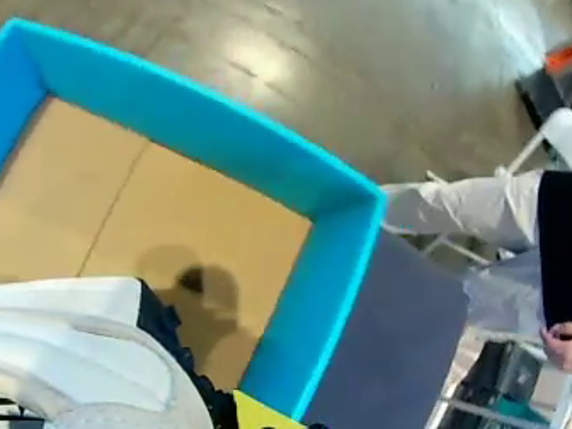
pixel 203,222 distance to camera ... 0.38 meters
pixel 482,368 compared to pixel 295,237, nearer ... Pixel 295,237
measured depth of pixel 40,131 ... 0.33 meters
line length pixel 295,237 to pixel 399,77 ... 1.59 meters
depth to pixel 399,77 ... 1.70 meters
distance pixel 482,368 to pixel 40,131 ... 1.61 meters
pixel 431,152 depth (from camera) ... 1.68 meters
